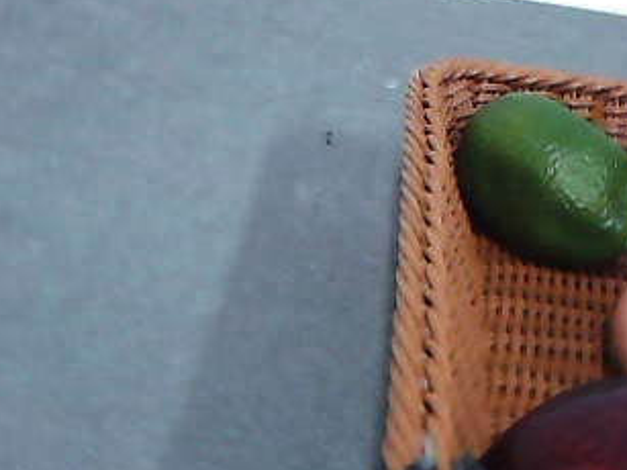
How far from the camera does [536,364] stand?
12.33 inches

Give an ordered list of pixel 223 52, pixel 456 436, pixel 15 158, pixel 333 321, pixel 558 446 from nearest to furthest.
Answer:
1. pixel 558 446
2. pixel 456 436
3. pixel 333 321
4. pixel 15 158
5. pixel 223 52

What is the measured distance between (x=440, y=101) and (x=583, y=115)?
2.86 inches

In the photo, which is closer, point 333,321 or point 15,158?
point 333,321

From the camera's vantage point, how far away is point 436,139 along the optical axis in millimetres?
332

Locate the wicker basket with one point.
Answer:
(466, 327)

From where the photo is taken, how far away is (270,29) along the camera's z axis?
58.7 centimetres

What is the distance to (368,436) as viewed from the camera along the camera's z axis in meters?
0.295

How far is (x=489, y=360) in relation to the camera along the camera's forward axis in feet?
1.022

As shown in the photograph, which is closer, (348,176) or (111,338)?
(111,338)

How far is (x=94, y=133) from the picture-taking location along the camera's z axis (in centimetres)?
44.9

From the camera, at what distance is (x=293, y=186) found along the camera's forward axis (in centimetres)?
42.7

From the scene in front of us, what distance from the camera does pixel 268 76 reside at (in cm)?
52.7

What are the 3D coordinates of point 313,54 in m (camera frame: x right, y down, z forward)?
(0.001, -0.107, 0.561)

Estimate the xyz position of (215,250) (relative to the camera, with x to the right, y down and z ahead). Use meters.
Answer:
(-0.038, 0.006, 0.377)

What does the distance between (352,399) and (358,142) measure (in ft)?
0.626

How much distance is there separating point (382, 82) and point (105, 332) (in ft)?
0.868
